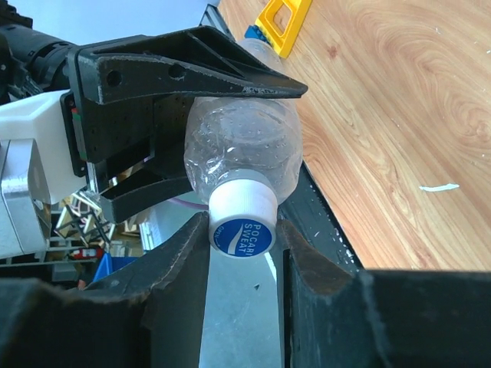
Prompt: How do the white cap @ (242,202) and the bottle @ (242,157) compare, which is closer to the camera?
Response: the white cap

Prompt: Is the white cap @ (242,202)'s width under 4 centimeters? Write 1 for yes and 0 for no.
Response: 1

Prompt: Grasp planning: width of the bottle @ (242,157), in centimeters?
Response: about 5.7 centimeters

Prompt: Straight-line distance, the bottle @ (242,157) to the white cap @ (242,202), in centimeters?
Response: about 3.4 centimeters

